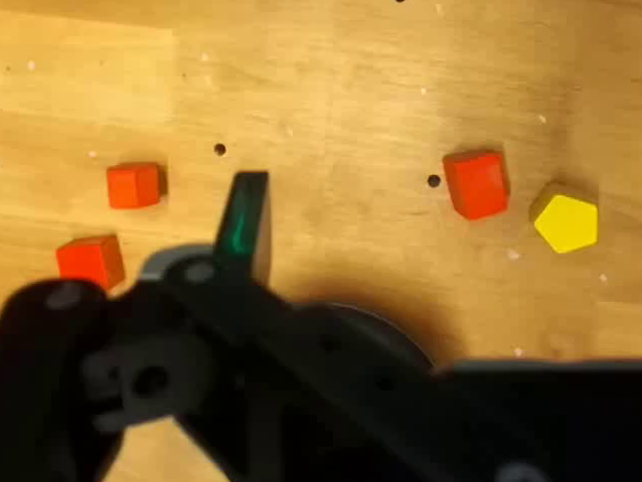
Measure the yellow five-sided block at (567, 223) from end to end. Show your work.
Physical size ≈ 4.0 cm
Opposite edges: (533, 223), (597, 223)
Apparent size = 597 - 533 = 64 px
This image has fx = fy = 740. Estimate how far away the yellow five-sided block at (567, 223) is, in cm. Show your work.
Distance from the camera = focal length × physical size / apparent size = 740 × 4.0 / 64 = 46.2 cm
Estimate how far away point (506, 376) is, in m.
0.095
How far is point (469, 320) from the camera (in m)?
0.537
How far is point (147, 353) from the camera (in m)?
0.111
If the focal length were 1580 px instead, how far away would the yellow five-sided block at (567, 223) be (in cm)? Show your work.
Distance from the camera = focal length × physical size / apparent size = 1580 × 4.0 / 64 = 98.8 cm
